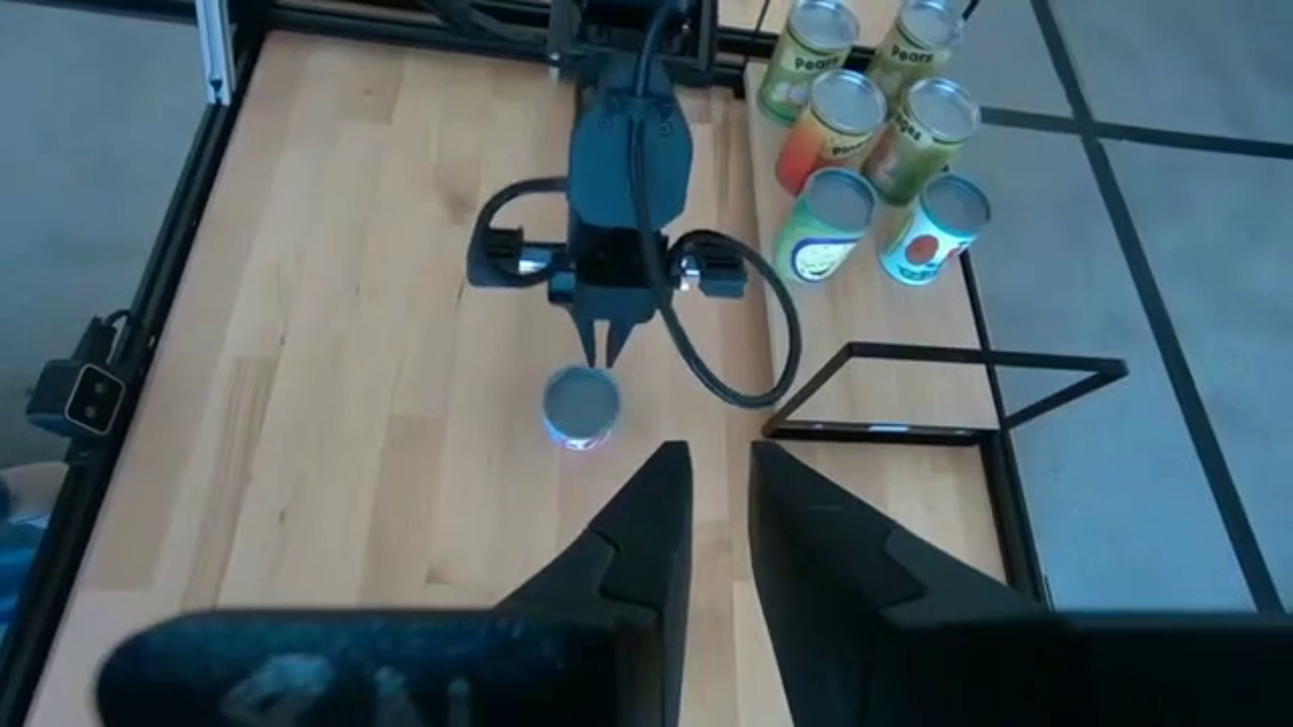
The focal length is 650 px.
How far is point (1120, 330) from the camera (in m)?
1.79
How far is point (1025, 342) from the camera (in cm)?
171.8
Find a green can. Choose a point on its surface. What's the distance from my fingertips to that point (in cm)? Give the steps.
Where the fingertips would meet: at (708, 470), depth ≈ 10.9 cm
Green can: at (829, 223), depth ≈ 52.3 cm
Ahead = object depth - fingertip depth = 52.3 - 10.9 = 41.4 cm
Right of the fingertips ≈ 13.7 cm
Down from the fingertips ≈ -12.7 cm
Total distance = sqrt(ahead^2 + right^2 + down^2) = sqrt(41.4^2 + 13.7^2 + (-12.7)^2) = 45.4 cm
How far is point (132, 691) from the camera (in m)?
0.03
